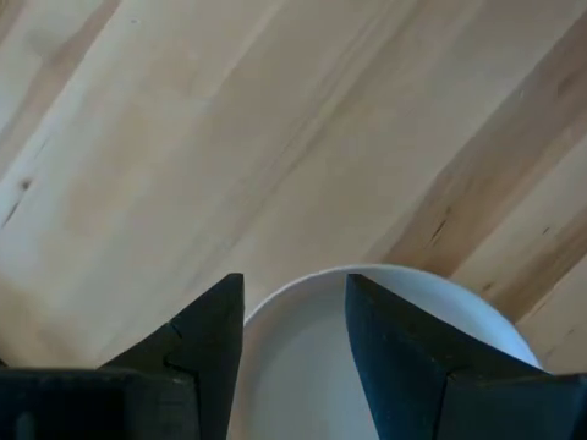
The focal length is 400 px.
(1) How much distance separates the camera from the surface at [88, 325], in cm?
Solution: About 26.4 cm.
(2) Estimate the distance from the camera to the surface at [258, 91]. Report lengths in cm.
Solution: About 24.3 cm.
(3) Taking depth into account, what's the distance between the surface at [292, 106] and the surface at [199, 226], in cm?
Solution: About 9.5 cm.
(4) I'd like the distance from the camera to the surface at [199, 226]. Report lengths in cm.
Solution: About 25.2 cm.
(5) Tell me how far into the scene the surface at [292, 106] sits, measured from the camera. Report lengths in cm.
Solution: About 24.1 cm.
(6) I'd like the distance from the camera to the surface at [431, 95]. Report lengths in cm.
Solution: About 23.3 cm.
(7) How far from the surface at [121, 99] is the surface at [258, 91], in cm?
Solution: About 9.2 cm.
